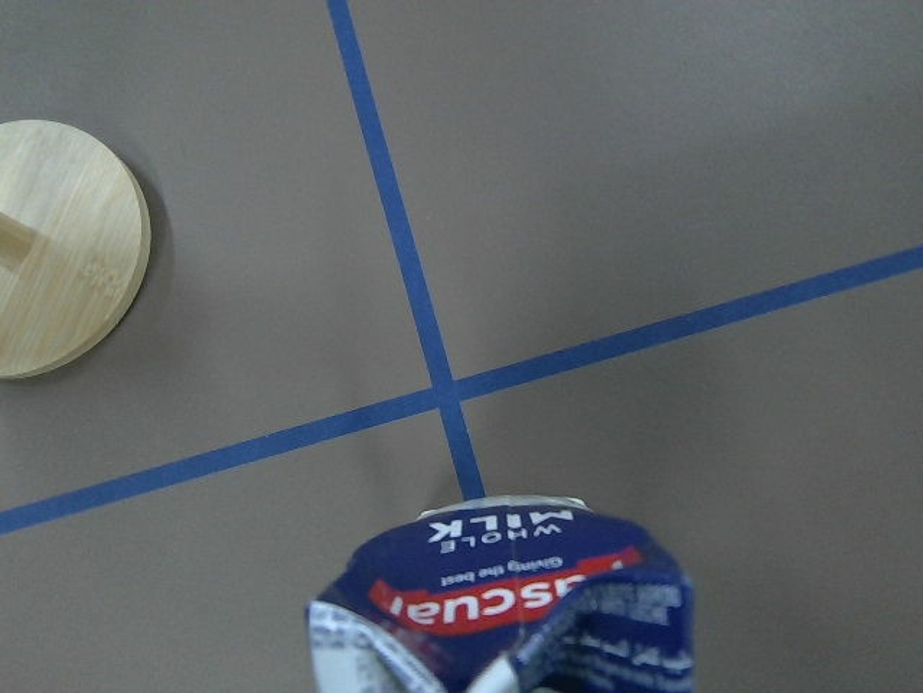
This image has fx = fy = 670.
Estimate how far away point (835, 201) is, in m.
0.313
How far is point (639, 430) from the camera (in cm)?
30.0
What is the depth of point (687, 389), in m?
0.302
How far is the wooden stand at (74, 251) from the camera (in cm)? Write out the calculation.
Physical size ≈ 11.2 cm
Edge pixels: (74, 129), (74, 357)
Size in the image = 357 − 129 = 228 px
Distance from the camera = focal length × physical size ÷ size in the image = 670 × 11.2 ÷ 228 = 32.9 cm
